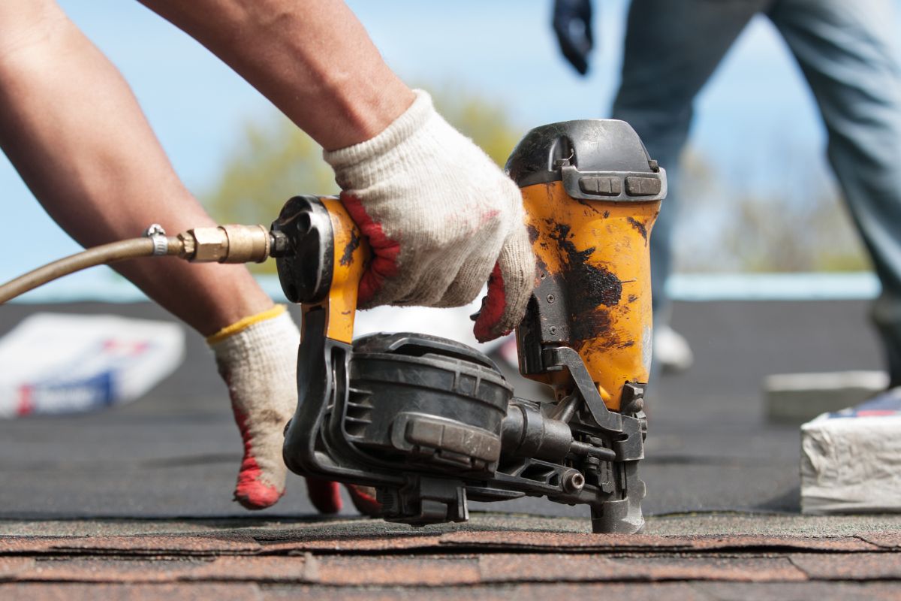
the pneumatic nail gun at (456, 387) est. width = 28.5 cm
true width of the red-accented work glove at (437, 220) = 11.2 cm
